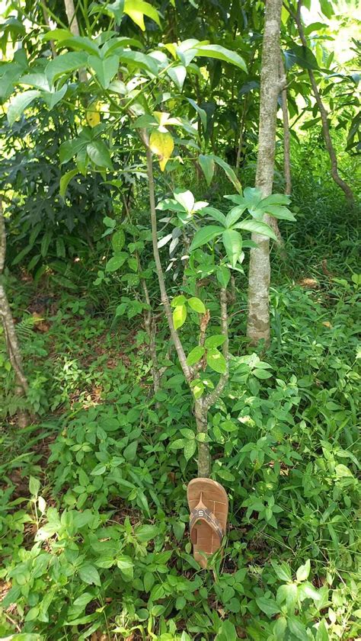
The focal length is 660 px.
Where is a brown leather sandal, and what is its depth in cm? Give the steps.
Position in the image: (206, 517)
Opposite edges: (206, 567), (207, 479)
Size in pixels = √((207 − 206)² + (567 − 479)²) = 88 px
Actual size ≈ 29.0 cm
Distance = focal length × actual size / size in pixels = 660 × 29.0 / 88 = 217.5 cm
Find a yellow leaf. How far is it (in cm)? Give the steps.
Position in the image: (161, 146)
Opposite edges: (158, 129), (164, 170)
Size in pixels = √((164 − 158)² + (170 − 129)²) = 41 px
Actual size ≈ 10.7 cm
Distance = focal length × actual size / size in pixels = 660 × 10.7 / 41 = 172.2 cm
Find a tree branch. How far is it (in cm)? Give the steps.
Position in the image: (159, 265)
Opposite edges: (141, 133), (189, 382)
Size in pixels = √((189 − 141)² + (382 − 133)²) = 254 px
Actual size ≈ 82.9 cm
Distance = focal length × actual size / size in pixels = 660 × 82.9 / 254 = 215.4 cm
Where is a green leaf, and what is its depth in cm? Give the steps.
Position in the image: (221, 54)
Opposite edges: (194, 46), (245, 63)
Size in pixels = √((245 − 194)² + (63 − 46)²) = 54 px
Actual size ≈ 13.9 cm
Distance = focal length × actual size / size in pixels = 660 × 13.9 / 54 = 169.9 cm
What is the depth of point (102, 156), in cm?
178.7
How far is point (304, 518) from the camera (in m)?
2.227
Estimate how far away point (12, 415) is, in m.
2.792
